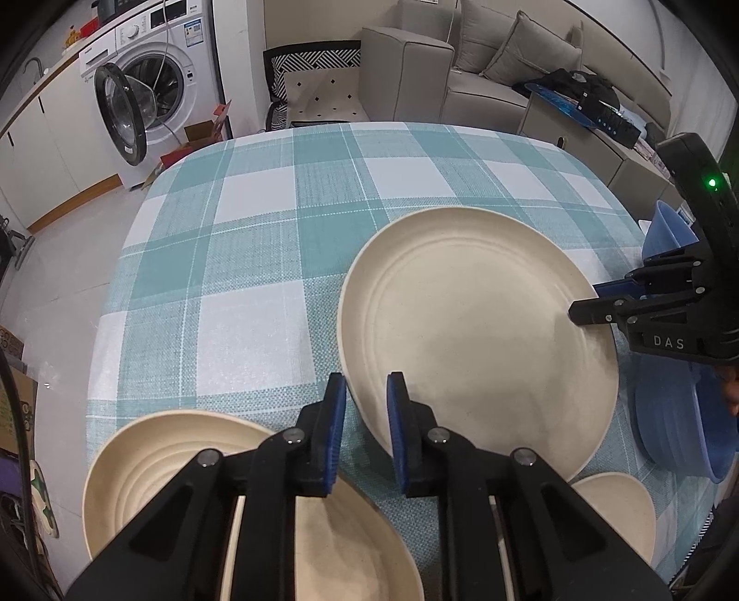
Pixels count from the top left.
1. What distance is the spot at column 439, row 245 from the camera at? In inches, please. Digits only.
7.9
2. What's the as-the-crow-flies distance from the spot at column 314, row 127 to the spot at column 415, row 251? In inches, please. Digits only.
9.9
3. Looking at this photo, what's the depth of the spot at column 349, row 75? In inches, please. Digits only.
48.3
